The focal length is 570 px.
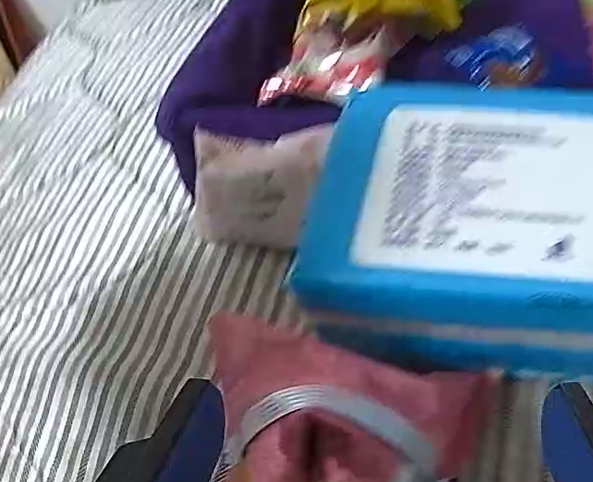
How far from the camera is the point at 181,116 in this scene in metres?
0.26

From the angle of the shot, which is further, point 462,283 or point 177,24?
point 177,24

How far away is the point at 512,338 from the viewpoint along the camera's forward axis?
162mm

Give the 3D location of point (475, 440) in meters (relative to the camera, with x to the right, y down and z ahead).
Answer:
(0.058, 0.067, 0.174)

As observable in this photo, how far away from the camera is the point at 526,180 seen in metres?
0.16

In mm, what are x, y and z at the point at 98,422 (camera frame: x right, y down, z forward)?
(-86, 76, 224)

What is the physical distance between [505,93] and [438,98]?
2.4 cm

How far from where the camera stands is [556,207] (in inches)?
6.05

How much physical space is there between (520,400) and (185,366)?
0.13 m

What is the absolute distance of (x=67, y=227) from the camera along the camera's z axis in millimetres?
303

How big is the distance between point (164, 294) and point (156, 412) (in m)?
0.06

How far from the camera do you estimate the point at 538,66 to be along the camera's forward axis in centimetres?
25.1

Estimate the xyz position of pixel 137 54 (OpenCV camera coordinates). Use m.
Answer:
(-0.122, -0.137, 0.397)

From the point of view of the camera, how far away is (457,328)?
16.5 cm

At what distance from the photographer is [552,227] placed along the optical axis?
0.494 feet

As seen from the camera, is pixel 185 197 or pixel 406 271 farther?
pixel 185 197

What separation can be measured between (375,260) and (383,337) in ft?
0.10

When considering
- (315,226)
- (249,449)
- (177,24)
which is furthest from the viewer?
(177,24)

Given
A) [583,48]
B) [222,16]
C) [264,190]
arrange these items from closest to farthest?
[264,190] → [583,48] → [222,16]

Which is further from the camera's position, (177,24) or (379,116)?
(177,24)

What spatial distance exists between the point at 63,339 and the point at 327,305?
15.3 cm

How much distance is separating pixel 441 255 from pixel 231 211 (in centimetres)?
11.2

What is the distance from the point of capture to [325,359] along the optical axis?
0.15 meters
